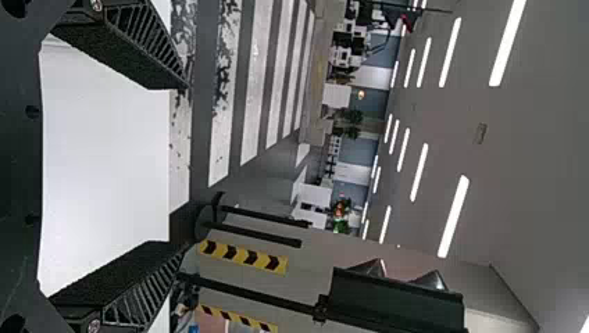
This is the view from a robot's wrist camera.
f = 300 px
(1) Compute the depth of the point at (195, 65) in camera coordinates. Use a full sentence.
Solution: In camera coordinates, the point at (195, 65) has a depth of 2.07 meters.
(2) From this vantage point, how far off is the point at (563, 228)? Use a full sentence.
Solution: The point at (563, 228) is at a depth of 2.13 meters.
(3) Quick one: depth of the point at (441, 129)? Use a full sentence.
Solution: The point at (441, 129) appears at a camera distance of 5.47 meters.
(4) What's the spatial distance between the point at (213, 214) and the point at (563, 228)? Use a full sentence.
Solution: The actual distance between the point at (213, 214) and the point at (563, 228) is close to 2.79 meters.
(5) Say which is nearer to the lens: the point at (213, 214) or the point at (420, 193). Use a full sentence.
Solution: In the comparison between the point at (213, 214) and the point at (420, 193), the closer to the camera is the point at (213, 214).
(6) At what distance from the camera does the point at (414, 138) appear? Use a full sentence.
Solution: The distance from the camera to the point at (414, 138) is 7.48 meters.
(7) What's the distance from my viewpoint to the point at (482, 15)? Use a full sentence.
Solution: The point at (482, 15) is at a depth of 4.47 meters.
(8) How far do you reckon the point at (441, 129) is from the point at (195, 65)? Use a full sentence.
Solution: Between the point at (441, 129) and the point at (195, 65), the distance is 4.77 meters.
